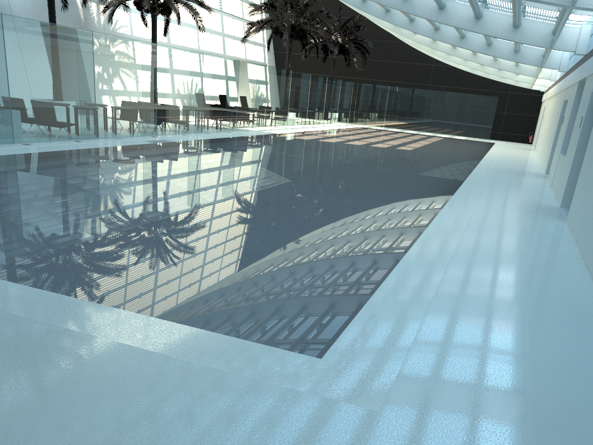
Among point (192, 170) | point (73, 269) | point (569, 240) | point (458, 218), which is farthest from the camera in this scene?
point (192, 170)

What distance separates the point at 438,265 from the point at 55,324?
4.31 meters

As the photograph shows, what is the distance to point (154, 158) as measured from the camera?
13.5m

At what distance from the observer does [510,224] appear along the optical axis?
946 cm

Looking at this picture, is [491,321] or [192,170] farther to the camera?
[192,170]

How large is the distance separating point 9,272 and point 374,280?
139 inches

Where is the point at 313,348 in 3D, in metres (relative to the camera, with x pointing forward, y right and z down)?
(4.06, 0.13, 0.93)

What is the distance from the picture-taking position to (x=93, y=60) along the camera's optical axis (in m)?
15.5

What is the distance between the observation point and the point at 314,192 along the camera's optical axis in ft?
36.0

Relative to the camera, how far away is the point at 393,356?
13.1ft

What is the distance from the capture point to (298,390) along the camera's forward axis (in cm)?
334

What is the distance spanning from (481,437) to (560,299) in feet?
10.4

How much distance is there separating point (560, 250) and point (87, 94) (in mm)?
12386

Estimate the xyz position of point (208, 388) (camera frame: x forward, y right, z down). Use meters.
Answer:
(3.26, -0.53, 1.00)

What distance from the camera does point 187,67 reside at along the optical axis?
19.7 meters

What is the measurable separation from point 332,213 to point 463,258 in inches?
107

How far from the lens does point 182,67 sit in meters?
19.4

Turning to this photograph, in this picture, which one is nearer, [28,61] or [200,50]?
[28,61]

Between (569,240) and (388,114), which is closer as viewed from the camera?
(569,240)

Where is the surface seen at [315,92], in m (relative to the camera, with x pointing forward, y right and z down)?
(32.20, 1.07, -6.98)

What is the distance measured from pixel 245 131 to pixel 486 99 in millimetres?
19630

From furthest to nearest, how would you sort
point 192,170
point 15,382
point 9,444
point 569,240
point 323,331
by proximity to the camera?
1. point 192,170
2. point 569,240
3. point 323,331
4. point 15,382
5. point 9,444

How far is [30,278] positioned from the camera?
4951 millimetres
